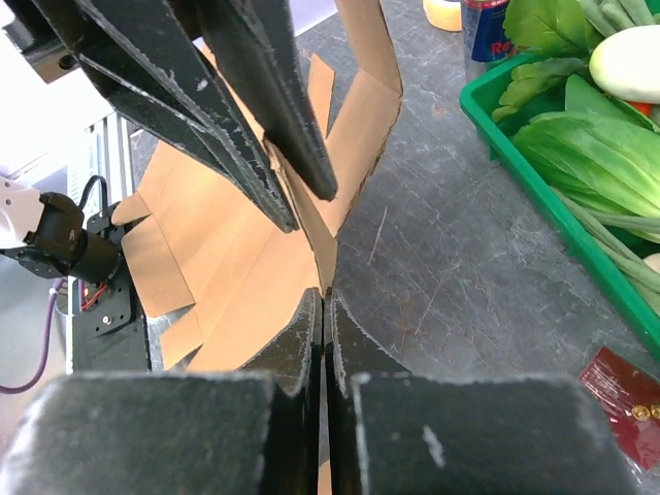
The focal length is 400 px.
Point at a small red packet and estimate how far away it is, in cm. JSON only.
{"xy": [626, 392], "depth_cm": 31.0}
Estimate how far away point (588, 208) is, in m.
0.338
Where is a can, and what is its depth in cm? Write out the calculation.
Location: (487, 45)
Endpoints: (464, 41), (507, 38)
Span in pixels = sqrt((507 - 464)^2 + (41 - 38)^2) = 43 px
Real span ≈ 3.9 cm
Depth = focal length * real span / span in pixels = 400 * 3.9 / 43 = 36.3 cm
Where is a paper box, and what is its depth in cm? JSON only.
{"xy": [204, 252], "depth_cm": 50.6}
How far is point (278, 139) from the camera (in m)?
0.131
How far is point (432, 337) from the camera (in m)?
0.382
